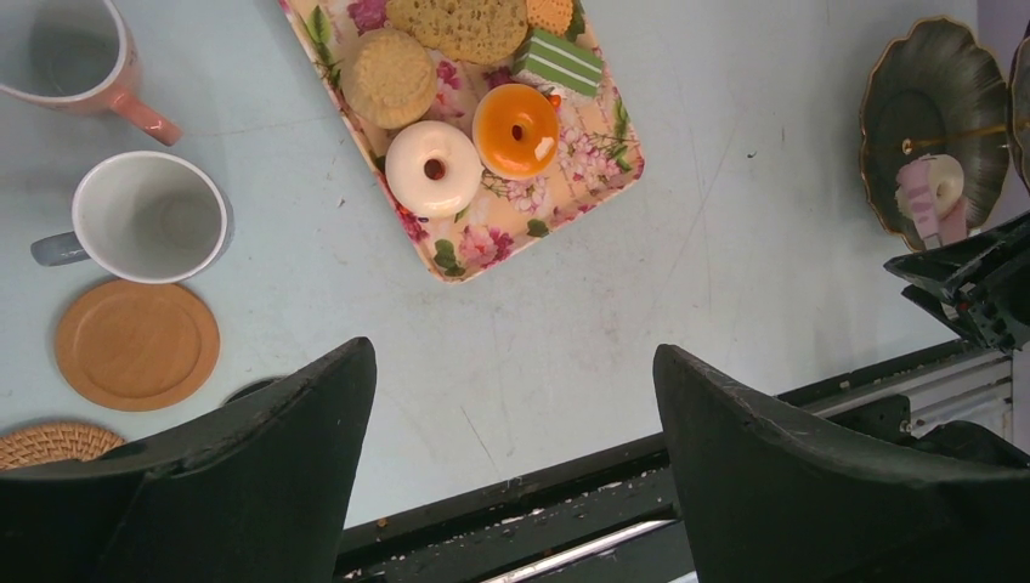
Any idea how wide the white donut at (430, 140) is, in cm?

About 6.7 cm.

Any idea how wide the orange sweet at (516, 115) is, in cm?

About 6.5 cm.

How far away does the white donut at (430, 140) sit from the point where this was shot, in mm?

Roughly 368 mm from the viewpoint.

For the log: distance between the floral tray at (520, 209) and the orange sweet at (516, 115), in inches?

Somewhere around 3.0 in.

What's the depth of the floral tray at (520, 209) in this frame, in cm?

42.9 cm or so.

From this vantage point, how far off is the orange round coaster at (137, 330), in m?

Close to 0.338 m.

